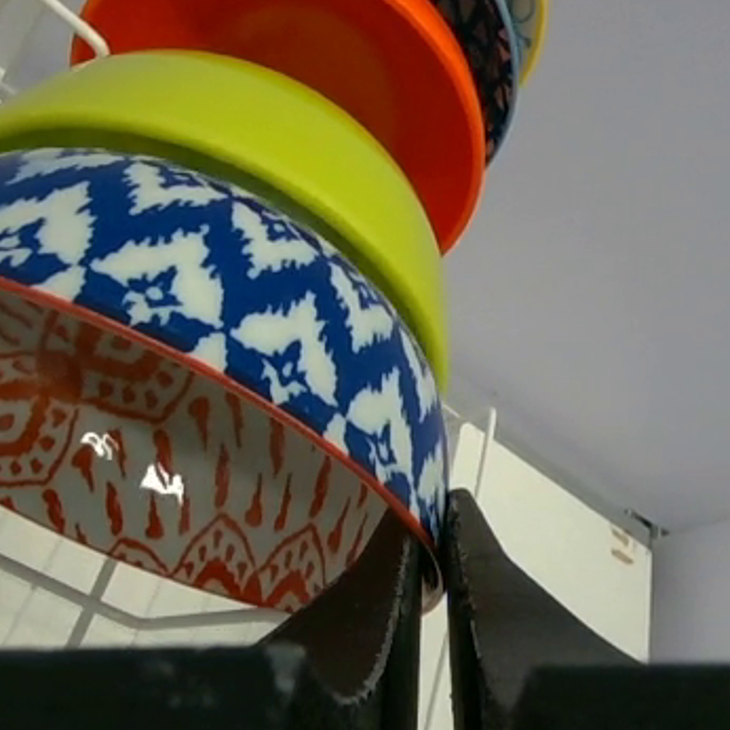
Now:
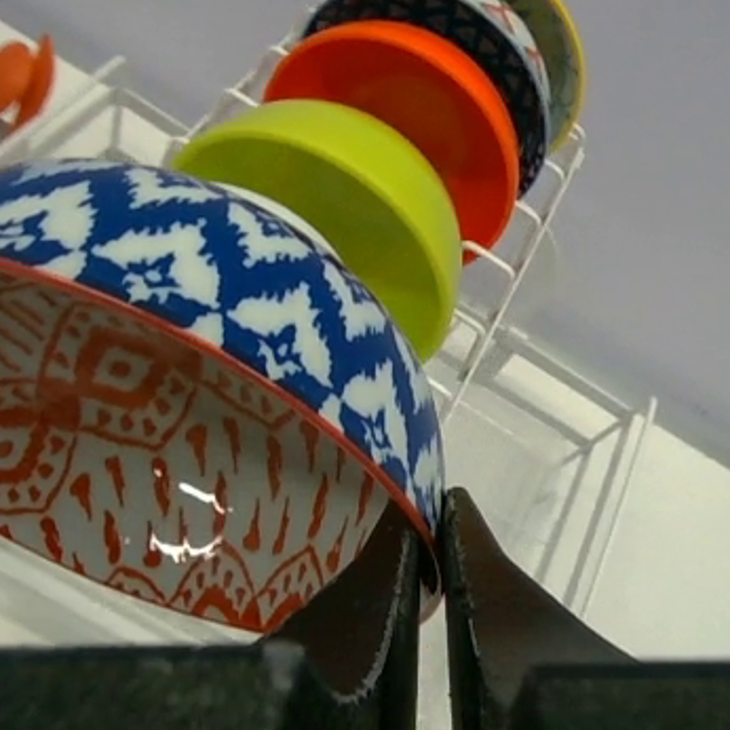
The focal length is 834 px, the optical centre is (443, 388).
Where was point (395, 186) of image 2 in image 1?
[383, 242]
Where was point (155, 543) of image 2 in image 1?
moved
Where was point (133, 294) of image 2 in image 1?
moved
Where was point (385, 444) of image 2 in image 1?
moved
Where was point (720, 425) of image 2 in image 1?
[509, 408]
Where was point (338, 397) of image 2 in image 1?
moved
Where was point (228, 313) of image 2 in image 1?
moved
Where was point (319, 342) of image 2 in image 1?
moved
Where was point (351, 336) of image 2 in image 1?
moved
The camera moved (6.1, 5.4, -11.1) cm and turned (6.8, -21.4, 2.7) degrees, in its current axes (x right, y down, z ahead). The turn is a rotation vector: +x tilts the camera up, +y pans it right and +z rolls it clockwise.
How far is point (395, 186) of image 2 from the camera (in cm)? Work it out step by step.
In image 1: (383, 242)
Lens distortion: small
With the camera's turn undone = (383, 242) rotated by (-6.8, 21.4, -2.7) degrees = (697, 335)
Disparity in x = 697 - 395 = 302 px
Pixels from centre = 697 - 443 = 254 px
Depth = (focal length * move right - pixels from centre * move ahead) / disparity = (834 * 6.1 - 254 * (-11.1)) / 302 = (5087.4 - (-2819.4)) / 302 = 7906.8 / 302 = 26.2 cm
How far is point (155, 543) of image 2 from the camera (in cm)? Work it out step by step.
In image 1: it moved, so can't triangulate
Depth ~ 19.0 cm
